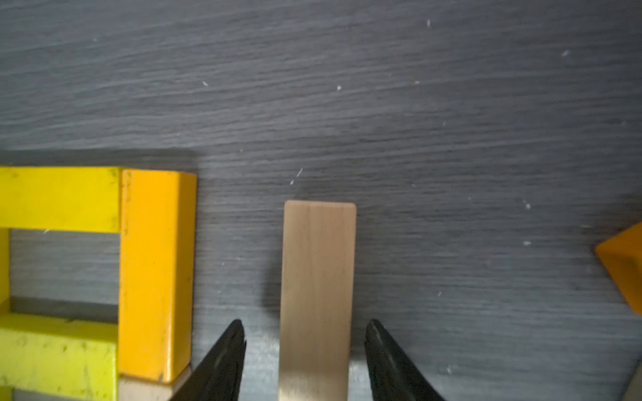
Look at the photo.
[request] Report the depth value at the tan plank at (x=316, y=295).
[reply] 0.089 m
[request] Range to point (x=130, y=108)?
[reply] 0.120 m
[request] Camera-to-point (x=237, y=225) range?
[reply] 0.111 m
[request] What is the distance between the camera and point (x=356, y=177)?
[reply] 0.101 m
